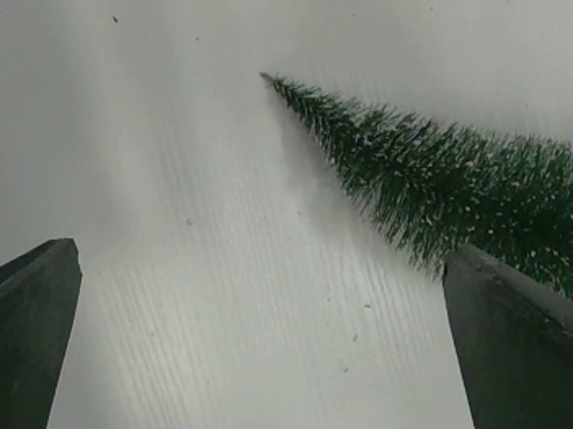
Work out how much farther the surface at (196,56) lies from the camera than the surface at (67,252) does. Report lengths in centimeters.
Around 18.8cm deeper.

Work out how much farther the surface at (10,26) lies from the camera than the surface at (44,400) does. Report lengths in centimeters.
Around 17.2cm deeper.

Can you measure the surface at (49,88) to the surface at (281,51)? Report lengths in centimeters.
They're about 12.4cm apart.

